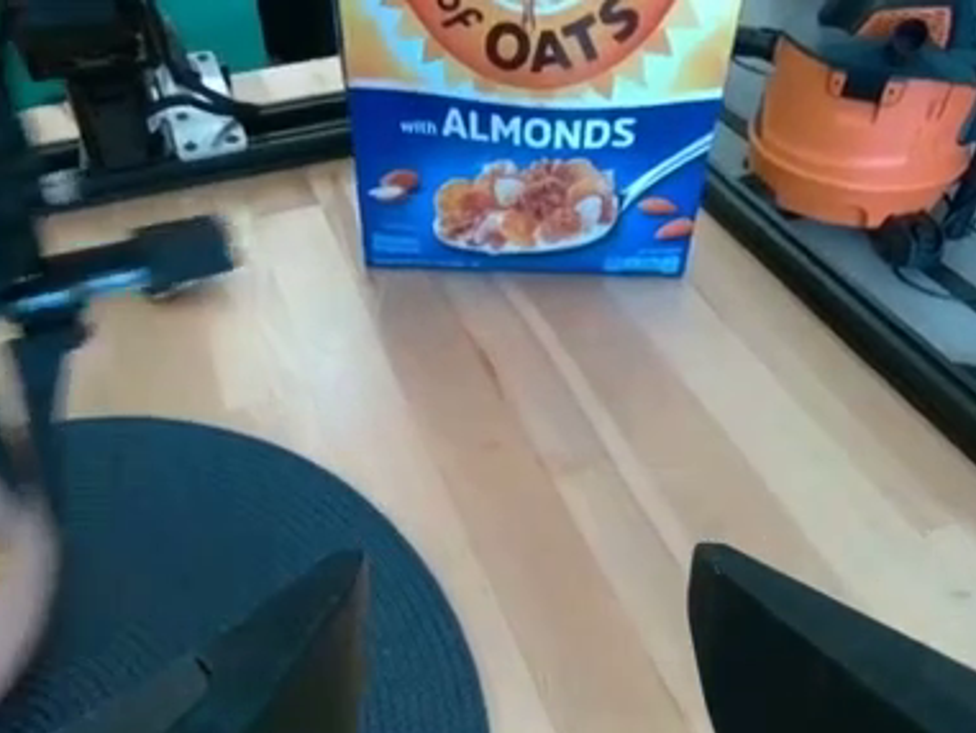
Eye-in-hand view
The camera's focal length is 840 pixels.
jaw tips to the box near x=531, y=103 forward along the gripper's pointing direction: 367mm.
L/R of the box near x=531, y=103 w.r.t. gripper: Right.
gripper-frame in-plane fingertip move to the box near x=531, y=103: Right 39mm, up 73mm.
